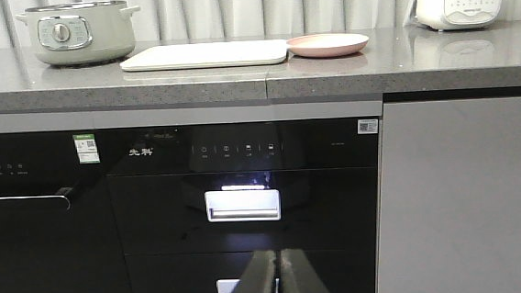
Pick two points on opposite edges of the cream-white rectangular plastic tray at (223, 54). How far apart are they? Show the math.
Physical span ≈ 37.8 cm
Endpoints: (127, 59), (287, 51)
Span in the image = √((287 − 127)² + (59 − 51)²) = 160 px
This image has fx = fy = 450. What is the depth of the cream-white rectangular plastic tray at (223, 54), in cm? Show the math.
Distance from the camera = focal length × physical span / span in the image = 450 × 37.8 / 160 = 106.3 cm
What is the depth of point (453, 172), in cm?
94.0
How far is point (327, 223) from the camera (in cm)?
101.4
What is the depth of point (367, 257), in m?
1.044
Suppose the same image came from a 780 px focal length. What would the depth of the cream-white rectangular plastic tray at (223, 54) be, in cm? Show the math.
Distance from the camera = focal length × physical span / span in the image = 780 × 37.8 / 160 = 184.3 cm
